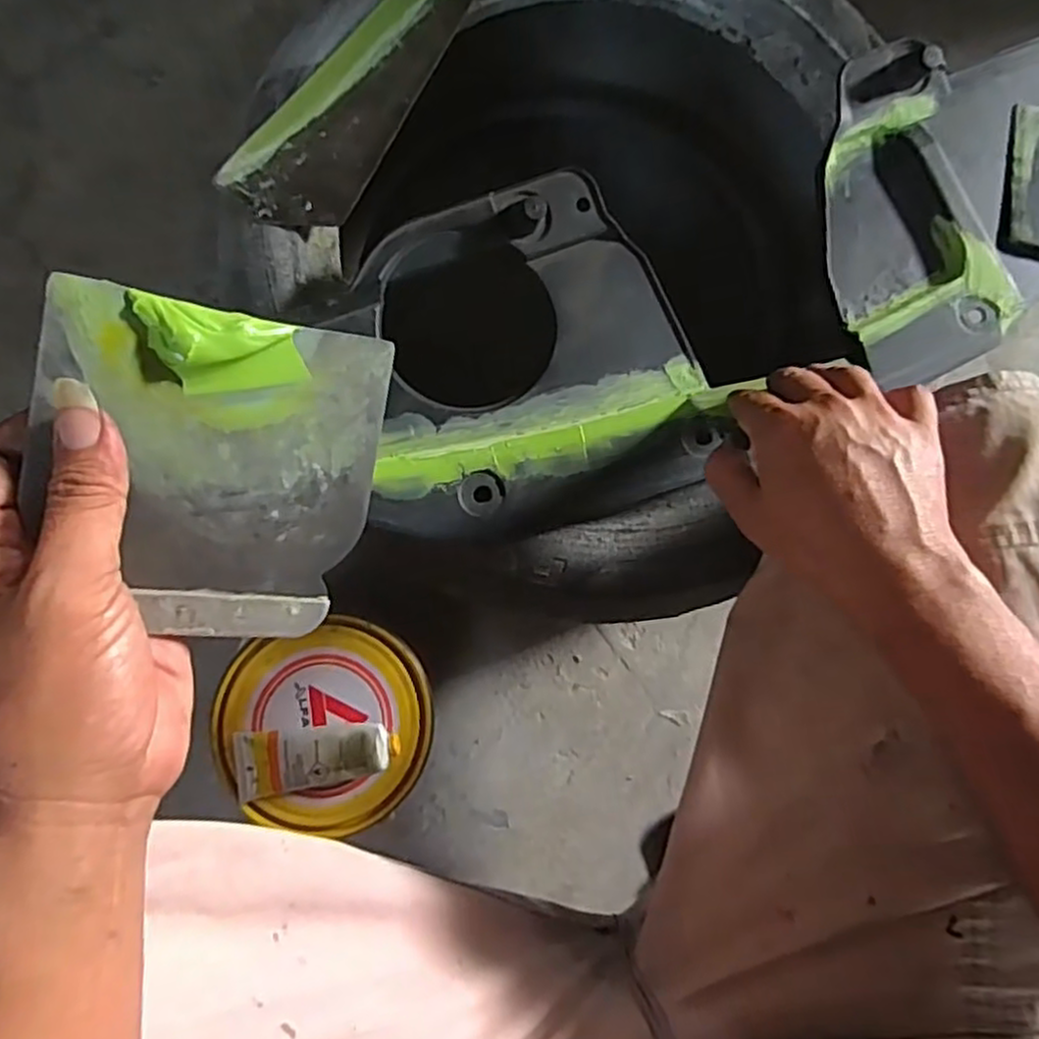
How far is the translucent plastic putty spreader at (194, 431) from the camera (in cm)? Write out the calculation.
Opposite edges: (25, 433), (371, 496)
Physical span ≈ 12.8 cm
Span in the image = √((371 - 25)² + (496 - 433)²) = 352 px
Focal length ≈ 730 px
Distance = focal length · physical span / span in the image = 730 · 12.8 / 352 = 26.5 cm
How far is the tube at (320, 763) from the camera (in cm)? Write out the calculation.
Opposite edges: (234, 769), (390, 755)
Physical span ≈ 10.4 cm
Span in the image = √((390 - 234)² + (769 - 755)²) = 157 px
Distance = focal length · physical span / span in the image = 730 · 10.4 / 157 = 48.4 cm
